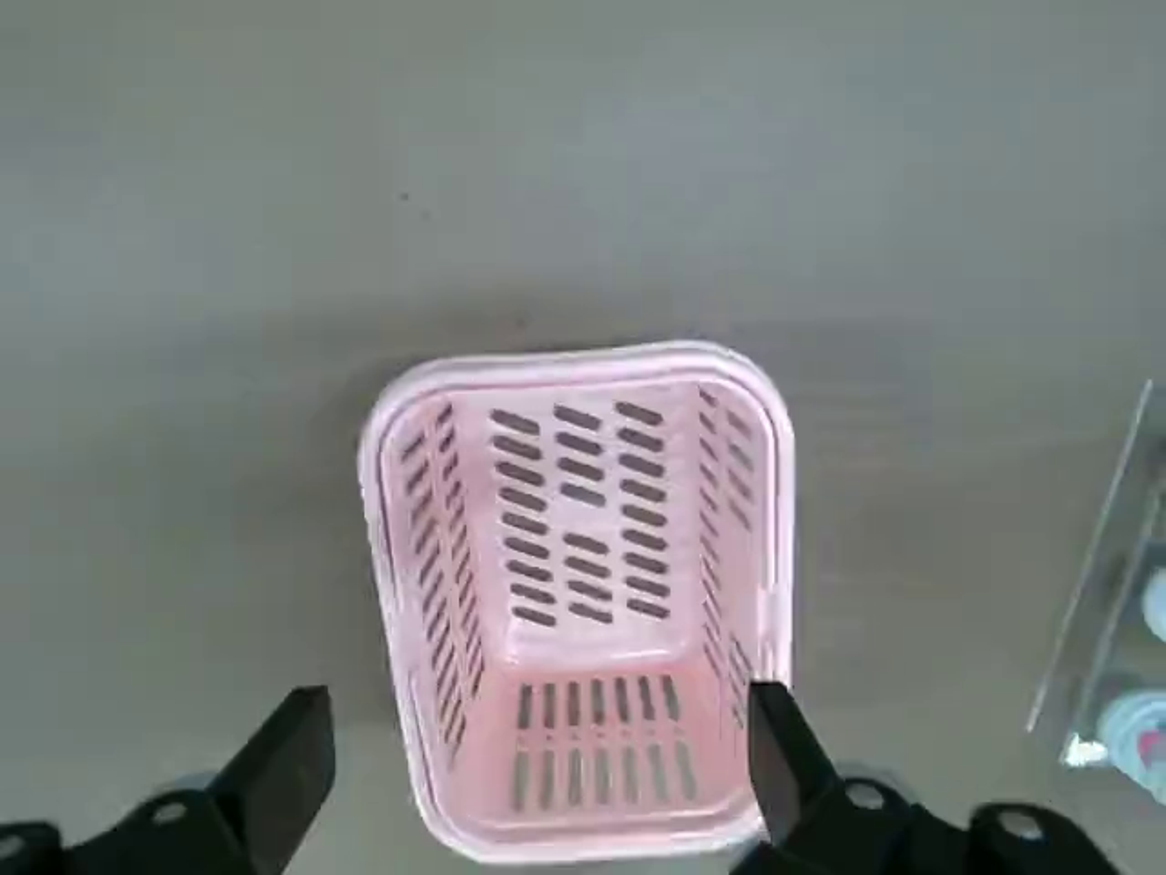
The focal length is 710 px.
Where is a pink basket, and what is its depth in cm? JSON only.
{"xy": [580, 511], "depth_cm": 49.0}
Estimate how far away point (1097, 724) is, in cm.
51.8
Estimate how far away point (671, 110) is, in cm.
42.3
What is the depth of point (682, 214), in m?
0.439
